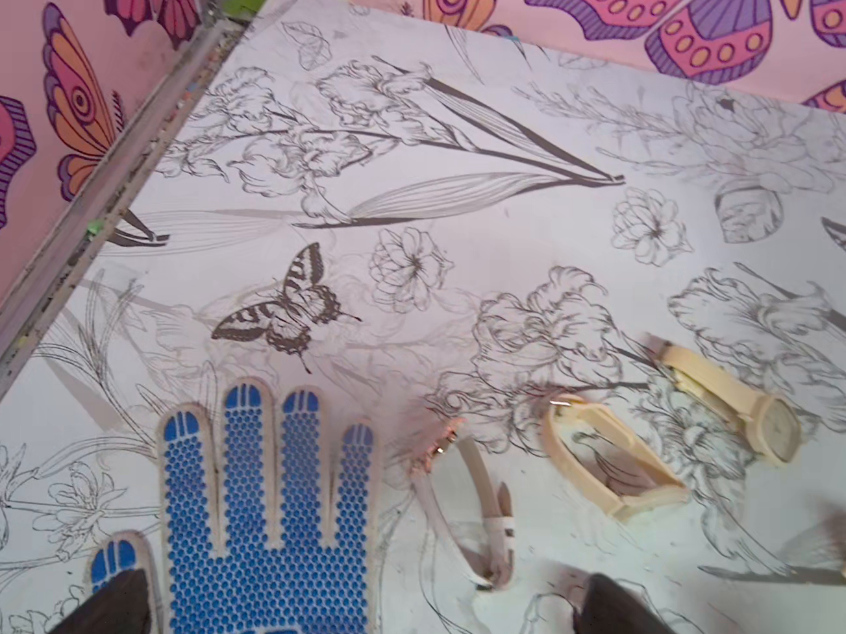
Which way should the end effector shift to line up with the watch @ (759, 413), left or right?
right
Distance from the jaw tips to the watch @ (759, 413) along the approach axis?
143 mm
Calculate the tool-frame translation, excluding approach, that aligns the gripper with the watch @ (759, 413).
225 mm right, then 54 mm down
